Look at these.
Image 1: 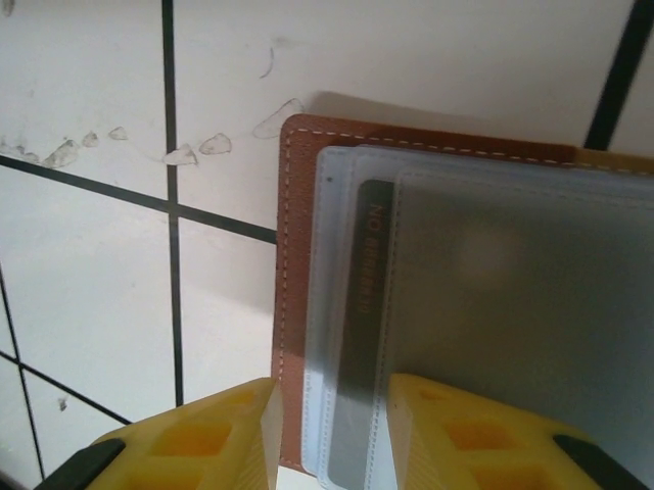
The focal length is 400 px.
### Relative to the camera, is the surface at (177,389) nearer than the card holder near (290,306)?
No.

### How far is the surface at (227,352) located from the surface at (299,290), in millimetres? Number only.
44

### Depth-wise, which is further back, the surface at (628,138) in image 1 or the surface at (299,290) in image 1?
surface at (299,290) in image 1

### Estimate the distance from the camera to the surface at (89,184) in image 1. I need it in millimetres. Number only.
132

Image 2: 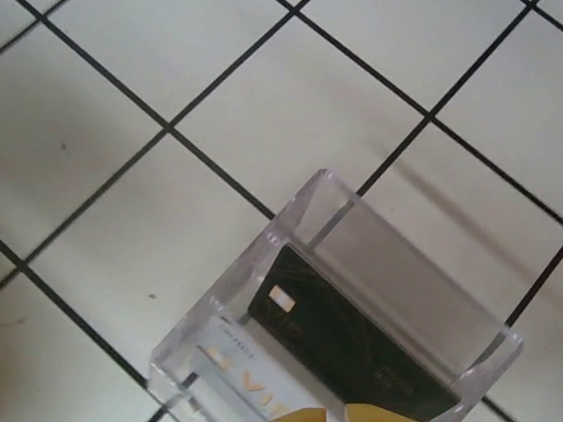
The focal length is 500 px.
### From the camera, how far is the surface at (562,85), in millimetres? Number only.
279

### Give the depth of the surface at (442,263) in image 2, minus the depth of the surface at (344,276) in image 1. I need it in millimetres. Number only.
159

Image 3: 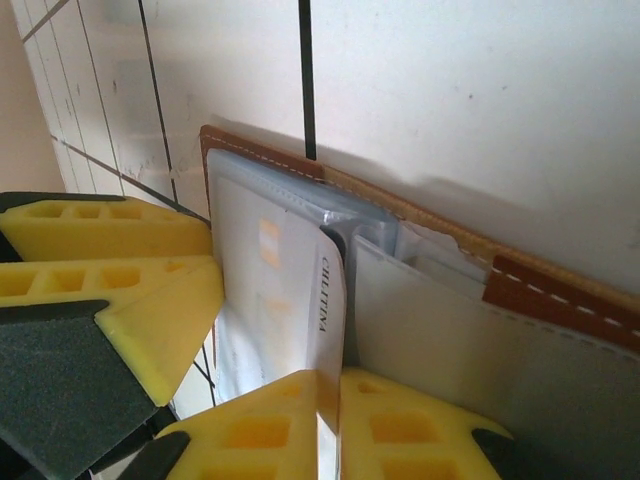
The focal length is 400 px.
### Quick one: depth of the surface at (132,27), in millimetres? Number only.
159

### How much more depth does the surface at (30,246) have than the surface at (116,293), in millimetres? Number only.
24

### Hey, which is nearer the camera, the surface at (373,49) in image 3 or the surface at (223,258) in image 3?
surface at (373,49) in image 3

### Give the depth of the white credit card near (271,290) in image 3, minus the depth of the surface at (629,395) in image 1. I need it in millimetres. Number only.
29

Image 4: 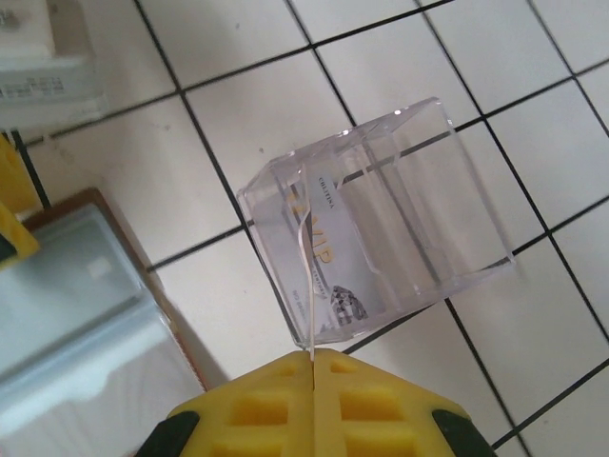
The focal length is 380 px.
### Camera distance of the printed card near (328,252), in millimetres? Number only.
223

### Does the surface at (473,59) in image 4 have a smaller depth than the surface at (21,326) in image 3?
No.

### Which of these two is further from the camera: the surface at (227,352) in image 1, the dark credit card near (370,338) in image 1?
surface at (227,352) in image 1

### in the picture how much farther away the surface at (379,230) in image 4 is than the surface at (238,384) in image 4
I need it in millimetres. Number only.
179

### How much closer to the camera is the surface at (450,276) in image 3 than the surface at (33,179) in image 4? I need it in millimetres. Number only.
154

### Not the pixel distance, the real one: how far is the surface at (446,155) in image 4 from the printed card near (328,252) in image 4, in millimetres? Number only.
124

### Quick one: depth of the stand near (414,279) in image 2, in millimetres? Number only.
245

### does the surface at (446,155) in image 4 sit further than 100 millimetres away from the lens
Yes.

